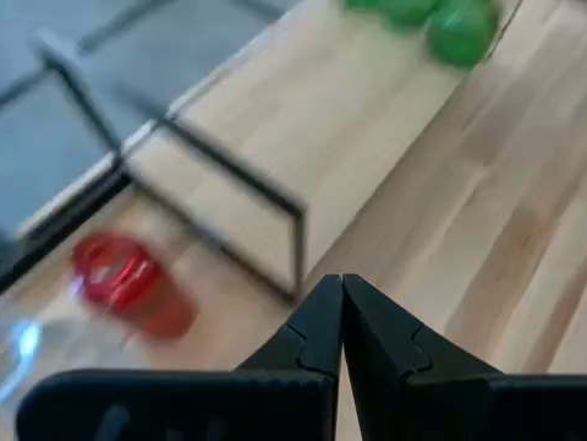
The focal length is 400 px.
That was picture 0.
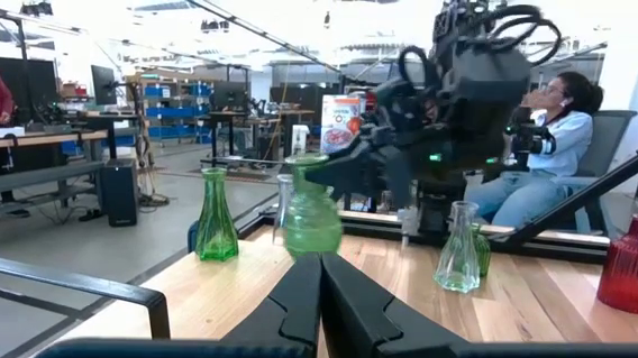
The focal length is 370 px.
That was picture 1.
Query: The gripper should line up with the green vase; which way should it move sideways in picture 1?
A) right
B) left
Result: B
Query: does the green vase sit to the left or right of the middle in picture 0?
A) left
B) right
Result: B
